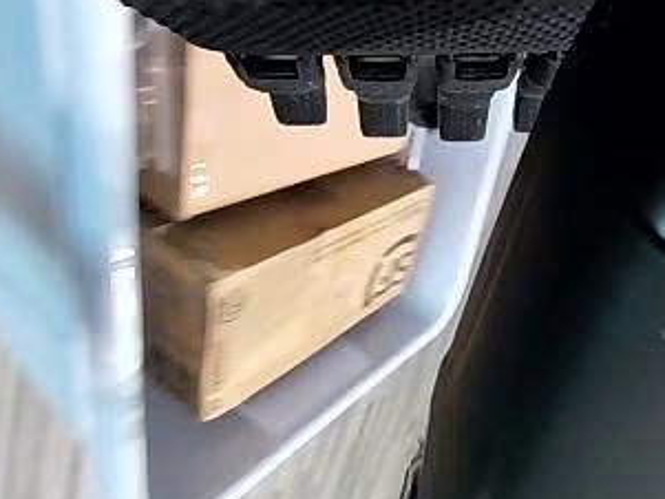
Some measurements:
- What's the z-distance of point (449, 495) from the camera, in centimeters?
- 8.3 cm
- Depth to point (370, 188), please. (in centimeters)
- 57.8 cm
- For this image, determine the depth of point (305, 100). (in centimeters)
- 13.4 cm
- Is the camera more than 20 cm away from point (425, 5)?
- no
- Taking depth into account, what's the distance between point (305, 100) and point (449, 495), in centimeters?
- 8.1 cm
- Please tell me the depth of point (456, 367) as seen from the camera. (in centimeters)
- 8.1 cm
